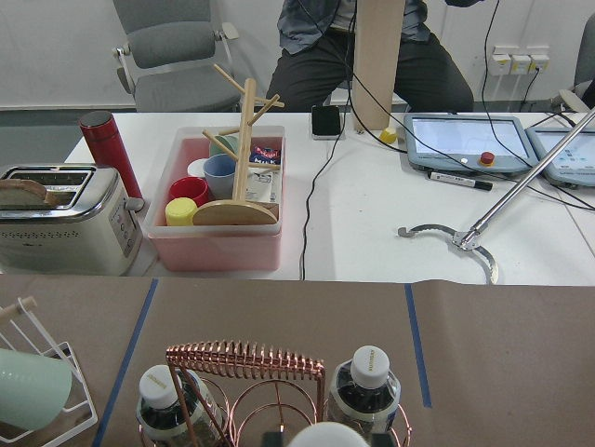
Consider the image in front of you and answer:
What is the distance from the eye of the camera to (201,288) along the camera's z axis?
0.68 m

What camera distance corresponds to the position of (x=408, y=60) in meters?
1.34

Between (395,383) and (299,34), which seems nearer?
(395,383)

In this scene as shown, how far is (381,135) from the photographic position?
1.14 m

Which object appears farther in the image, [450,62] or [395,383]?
[450,62]

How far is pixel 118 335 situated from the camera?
0.62 m

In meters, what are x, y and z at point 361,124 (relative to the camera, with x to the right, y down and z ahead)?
(0.165, -0.266, 1.132)

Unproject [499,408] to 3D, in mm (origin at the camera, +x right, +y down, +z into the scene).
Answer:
(250, 226, 535)

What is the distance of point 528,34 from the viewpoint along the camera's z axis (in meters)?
2.27

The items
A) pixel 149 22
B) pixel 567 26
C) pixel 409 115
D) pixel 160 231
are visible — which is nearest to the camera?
pixel 160 231

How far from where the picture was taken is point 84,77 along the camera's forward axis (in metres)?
2.41

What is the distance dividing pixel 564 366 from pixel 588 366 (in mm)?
32

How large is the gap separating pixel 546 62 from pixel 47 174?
2.49m

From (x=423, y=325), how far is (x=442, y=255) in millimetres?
266

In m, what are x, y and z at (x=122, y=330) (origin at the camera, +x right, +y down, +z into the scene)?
(-0.255, 0.151, 0.629)

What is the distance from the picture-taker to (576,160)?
1.01m

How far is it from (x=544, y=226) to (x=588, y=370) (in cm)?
40.4

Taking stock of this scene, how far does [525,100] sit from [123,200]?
2491 millimetres

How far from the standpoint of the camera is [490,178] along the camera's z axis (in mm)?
1007

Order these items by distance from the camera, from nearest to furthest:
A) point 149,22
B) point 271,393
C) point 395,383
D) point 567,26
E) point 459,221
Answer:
1. point 395,383
2. point 271,393
3. point 459,221
4. point 149,22
5. point 567,26

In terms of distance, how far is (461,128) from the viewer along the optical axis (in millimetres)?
1117

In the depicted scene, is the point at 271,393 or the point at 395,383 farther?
the point at 271,393

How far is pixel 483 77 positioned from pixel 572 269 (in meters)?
1.93
